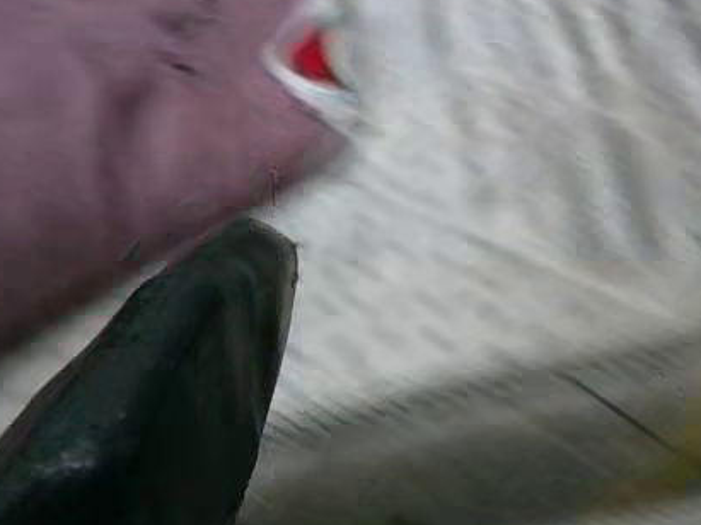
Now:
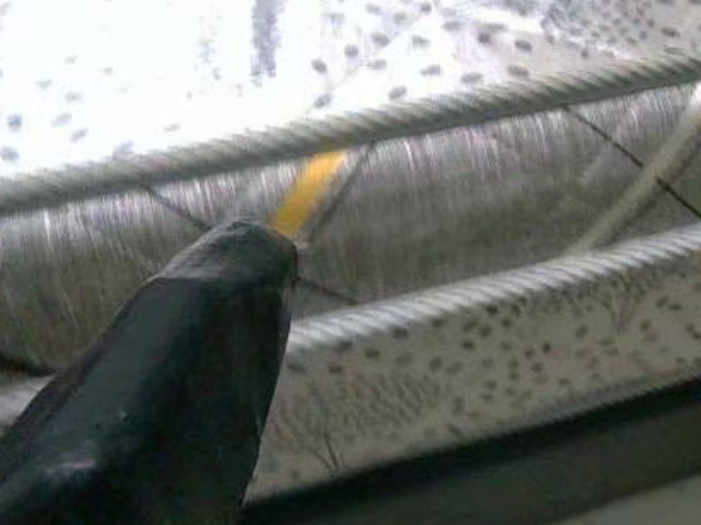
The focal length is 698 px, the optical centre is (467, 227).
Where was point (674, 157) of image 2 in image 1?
out of view
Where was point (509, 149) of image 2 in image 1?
out of view
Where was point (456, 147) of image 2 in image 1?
out of view
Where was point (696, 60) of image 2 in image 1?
out of view
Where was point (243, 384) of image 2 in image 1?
on the gripper
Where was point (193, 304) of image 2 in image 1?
on the gripper
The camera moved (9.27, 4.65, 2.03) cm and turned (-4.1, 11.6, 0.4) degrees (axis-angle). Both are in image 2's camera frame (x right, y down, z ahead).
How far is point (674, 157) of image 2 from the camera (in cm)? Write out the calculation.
In image 1: out of view, so can't triangulate
Depth by eye ≈ 27.2 cm
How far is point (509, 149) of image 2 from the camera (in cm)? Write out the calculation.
In image 1: out of view, so can't triangulate
Depth by eye ≈ 25.5 cm
